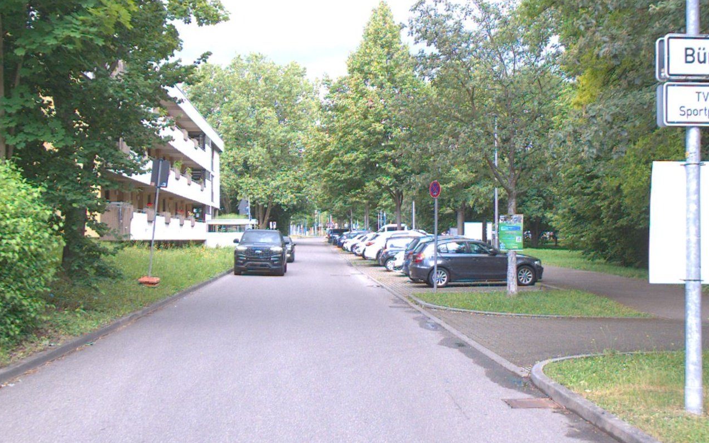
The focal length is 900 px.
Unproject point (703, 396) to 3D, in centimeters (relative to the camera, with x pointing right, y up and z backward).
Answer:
(318, -152, -816)

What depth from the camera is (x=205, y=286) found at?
88.5 feet

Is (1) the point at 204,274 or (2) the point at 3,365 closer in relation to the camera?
(2) the point at 3,365

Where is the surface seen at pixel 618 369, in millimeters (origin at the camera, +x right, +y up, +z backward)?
(2953, -1570, -10033)

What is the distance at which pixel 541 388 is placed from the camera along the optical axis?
31.7 ft

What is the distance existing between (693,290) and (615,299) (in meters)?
3.75

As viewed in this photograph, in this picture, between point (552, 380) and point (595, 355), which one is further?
point (595, 355)

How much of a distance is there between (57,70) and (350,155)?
30776mm

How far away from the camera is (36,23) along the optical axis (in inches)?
616

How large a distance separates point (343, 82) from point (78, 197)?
37.0 meters

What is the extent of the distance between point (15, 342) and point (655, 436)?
7.67 metres

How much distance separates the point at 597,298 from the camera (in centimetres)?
2150

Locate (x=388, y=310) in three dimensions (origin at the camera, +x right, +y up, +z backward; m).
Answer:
(0.76, -1.88, -19.91)

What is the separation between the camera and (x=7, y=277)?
35.1 ft

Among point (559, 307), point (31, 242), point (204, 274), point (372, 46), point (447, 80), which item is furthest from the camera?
point (372, 46)

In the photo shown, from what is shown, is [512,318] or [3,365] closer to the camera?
[3,365]

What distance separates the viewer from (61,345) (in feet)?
39.4

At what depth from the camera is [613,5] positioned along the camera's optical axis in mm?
9546

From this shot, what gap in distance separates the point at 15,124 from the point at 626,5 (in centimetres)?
926

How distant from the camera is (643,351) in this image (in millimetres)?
11728

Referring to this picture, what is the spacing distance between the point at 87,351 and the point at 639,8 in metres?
8.10

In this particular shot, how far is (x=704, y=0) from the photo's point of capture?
9.22m

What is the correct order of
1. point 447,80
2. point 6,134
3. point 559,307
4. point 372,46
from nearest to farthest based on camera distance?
point 6,134
point 559,307
point 447,80
point 372,46
